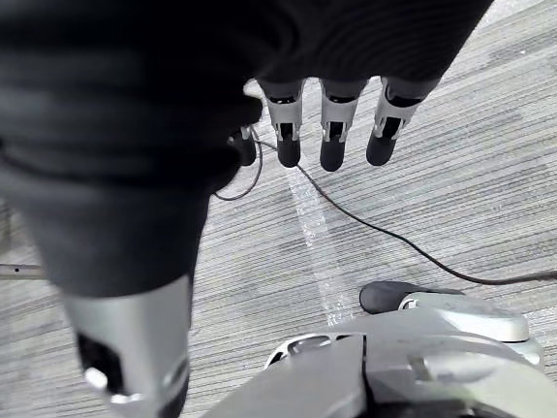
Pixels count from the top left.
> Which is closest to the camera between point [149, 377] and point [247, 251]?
Point [149, 377].
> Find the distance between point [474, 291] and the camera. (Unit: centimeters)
Close to 53.6 centimeters.
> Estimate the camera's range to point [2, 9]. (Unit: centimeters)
That's 3.6 centimeters.
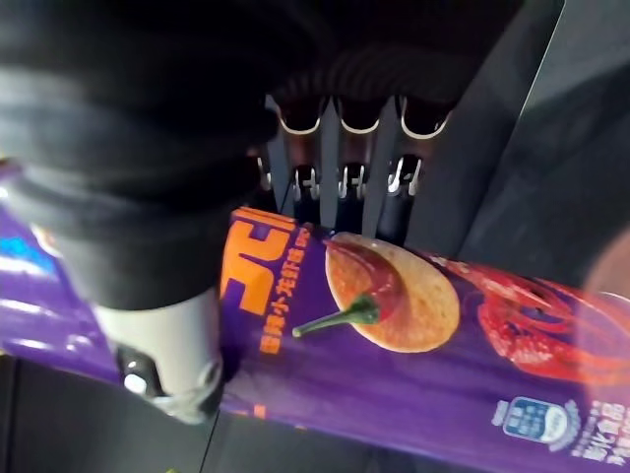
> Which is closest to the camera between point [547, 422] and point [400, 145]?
Point [547, 422].
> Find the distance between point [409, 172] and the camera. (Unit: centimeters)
Close to 12.0 centimeters.
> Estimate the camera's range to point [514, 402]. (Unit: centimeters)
That's 8.6 centimeters.
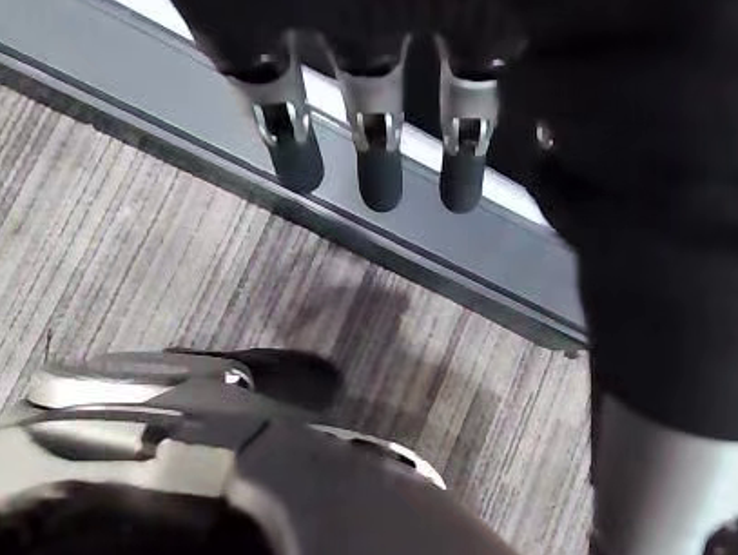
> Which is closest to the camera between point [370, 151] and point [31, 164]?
Point [370, 151].
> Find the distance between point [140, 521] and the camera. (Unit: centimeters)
Close to 11.7 centimeters.
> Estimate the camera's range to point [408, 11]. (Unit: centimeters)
That's 8.4 centimeters.
